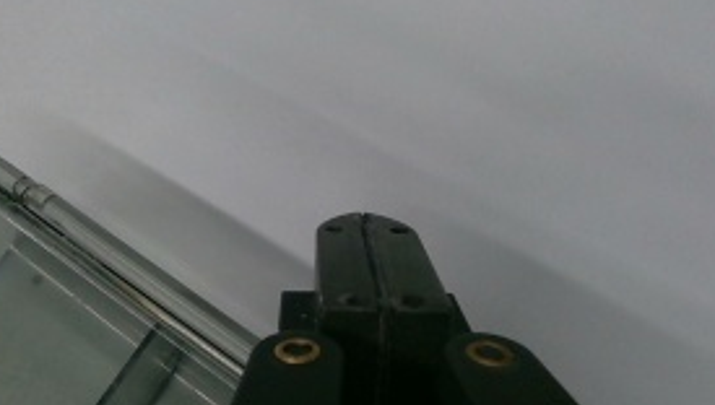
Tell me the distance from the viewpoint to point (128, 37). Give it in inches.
Seen from the camera, point (128, 37) lies at a depth of 6.9in.
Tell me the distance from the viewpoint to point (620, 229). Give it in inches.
Seen from the camera, point (620, 229) lies at a depth of 5.8in.
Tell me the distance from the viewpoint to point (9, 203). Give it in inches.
Seen from the camera, point (9, 203) lies at a depth of 6.0in.
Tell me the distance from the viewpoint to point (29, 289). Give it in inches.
Seen from the camera, point (29, 289) lies at a depth of 5.6in.
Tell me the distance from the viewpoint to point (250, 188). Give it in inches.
Seen from the camera, point (250, 188) lies at a depth of 6.1in.
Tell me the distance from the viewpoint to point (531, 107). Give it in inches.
Seen from the camera, point (531, 107) lies at a depth of 6.4in.
